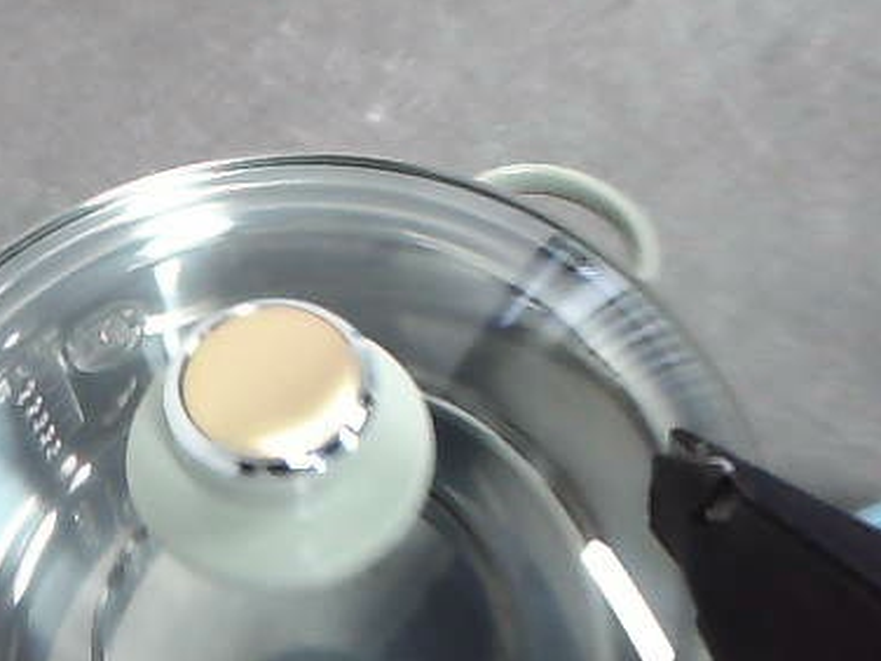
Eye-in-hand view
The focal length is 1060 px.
the knob at pixel (279, 437) measured width ... 0.063m
the knob at pixel (279, 437) distance to camera ... 0.223m
